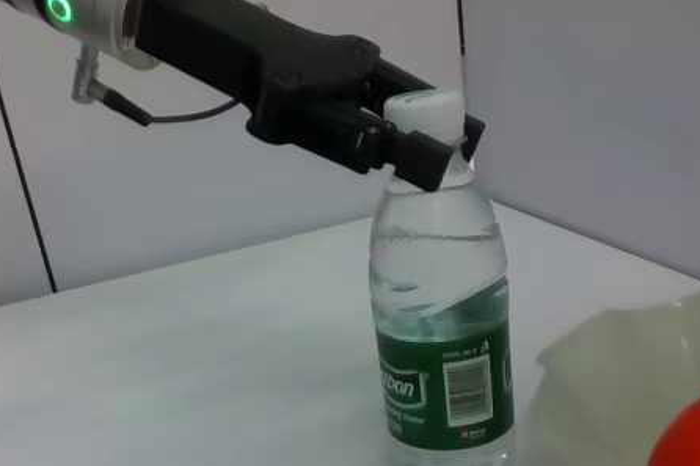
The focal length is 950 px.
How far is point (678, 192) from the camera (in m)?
0.643
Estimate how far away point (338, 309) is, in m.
0.693
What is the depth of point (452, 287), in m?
0.393
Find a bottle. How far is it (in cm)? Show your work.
Location: (440, 264)
Opposite edges: (372, 298), (507, 292)
Apparent span = sqrt((507 - 372)^2 + (298 - 292)^2) = 135 px
Physical span ≈ 5.7 cm
Distance = focal length * physical span / apparent span = 950 * 5.7 / 135 = 40.1 cm
